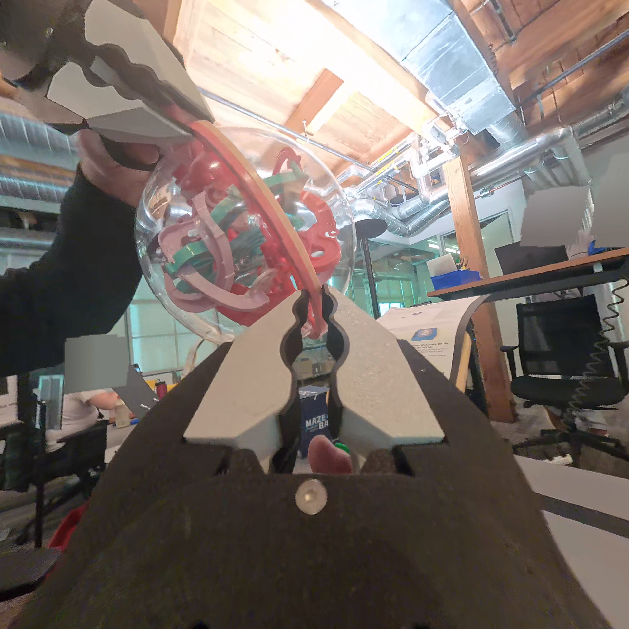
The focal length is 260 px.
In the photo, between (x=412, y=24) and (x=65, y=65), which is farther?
(x=412, y=24)

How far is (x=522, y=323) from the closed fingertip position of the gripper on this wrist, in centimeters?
252.6

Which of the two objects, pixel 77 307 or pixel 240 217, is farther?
pixel 77 307

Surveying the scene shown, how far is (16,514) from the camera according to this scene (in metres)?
2.013

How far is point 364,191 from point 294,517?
12.854 feet

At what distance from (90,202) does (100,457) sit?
244.8 centimetres

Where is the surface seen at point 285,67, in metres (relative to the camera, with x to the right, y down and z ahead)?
(-0.257, -2.209, 2.365)

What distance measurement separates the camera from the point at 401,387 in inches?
3.03

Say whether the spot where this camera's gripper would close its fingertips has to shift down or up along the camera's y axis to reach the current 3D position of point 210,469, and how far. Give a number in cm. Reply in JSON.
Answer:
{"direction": "down", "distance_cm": 4.8}

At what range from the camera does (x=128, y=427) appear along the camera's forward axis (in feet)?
4.952

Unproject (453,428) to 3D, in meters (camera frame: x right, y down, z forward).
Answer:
(0.035, 0.028, 0.066)

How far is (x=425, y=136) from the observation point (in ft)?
8.359

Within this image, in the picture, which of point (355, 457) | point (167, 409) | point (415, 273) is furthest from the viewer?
point (415, 273)

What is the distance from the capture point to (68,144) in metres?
2.186

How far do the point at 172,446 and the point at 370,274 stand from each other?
91.53 inches

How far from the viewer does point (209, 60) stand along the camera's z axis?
2222mm

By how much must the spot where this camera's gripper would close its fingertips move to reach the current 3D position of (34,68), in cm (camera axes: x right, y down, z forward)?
(-16.6, -13.0, 0.3)

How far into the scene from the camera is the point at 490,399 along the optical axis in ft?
8.487

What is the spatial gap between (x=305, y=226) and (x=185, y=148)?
7.7 cm

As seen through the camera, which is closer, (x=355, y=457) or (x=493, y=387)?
(x=355, y=457)

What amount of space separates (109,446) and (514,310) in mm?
4246

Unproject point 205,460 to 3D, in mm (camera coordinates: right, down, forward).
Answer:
(-24, 33, 59)

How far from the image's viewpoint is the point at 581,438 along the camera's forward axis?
165.5cm

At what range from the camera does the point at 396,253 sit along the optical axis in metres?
4.893

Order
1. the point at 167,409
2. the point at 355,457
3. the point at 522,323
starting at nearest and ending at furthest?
the point at 167,409
the point at 355,457
the point at 522,323

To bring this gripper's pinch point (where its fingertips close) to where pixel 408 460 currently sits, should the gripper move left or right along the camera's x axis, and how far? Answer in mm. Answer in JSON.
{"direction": "right", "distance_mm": 21}

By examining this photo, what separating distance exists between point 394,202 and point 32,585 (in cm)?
483.1
